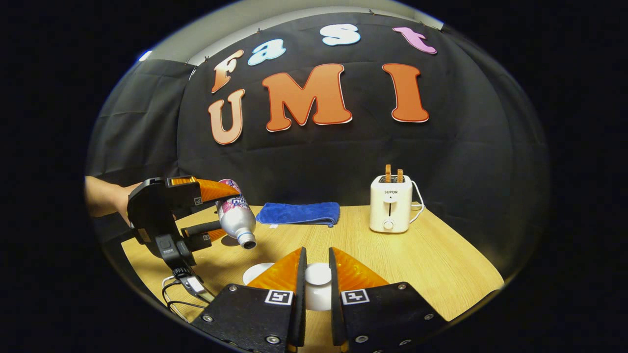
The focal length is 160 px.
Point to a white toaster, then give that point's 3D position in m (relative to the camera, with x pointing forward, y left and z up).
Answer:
[390, 208], at (0.380, -0.202, -0.085)

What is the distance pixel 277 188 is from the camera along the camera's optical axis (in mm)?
724

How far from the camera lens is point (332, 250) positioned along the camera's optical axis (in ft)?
0.452

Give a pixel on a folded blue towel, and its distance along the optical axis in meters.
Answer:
(299, 214), 0.600 meters

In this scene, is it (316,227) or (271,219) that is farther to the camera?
(271,219)

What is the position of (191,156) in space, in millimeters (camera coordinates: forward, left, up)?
(845, 888, 197)

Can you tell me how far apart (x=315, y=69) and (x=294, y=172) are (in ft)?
1.745

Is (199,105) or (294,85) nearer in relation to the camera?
(294,85)

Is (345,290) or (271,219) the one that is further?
(271,219)

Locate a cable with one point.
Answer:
(166, 291)

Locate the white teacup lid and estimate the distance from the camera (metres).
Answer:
[318,280], 0.096 metres

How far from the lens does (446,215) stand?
1.680ft

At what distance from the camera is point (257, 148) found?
0.680 meters

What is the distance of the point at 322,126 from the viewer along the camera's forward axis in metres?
0.577

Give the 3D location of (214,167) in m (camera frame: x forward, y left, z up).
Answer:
(0.792, 0.603, 0.088)

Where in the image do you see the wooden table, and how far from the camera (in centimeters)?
[431, 264], 21.8 centimeters

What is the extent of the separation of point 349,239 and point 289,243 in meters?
0.179

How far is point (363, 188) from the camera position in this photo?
0.620 metres

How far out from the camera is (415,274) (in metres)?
0.210

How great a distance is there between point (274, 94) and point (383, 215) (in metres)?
0.685

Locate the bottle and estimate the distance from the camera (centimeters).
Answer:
(235,215), 20.1 centimeters

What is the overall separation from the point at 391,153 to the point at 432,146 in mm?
181

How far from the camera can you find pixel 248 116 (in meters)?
0.641
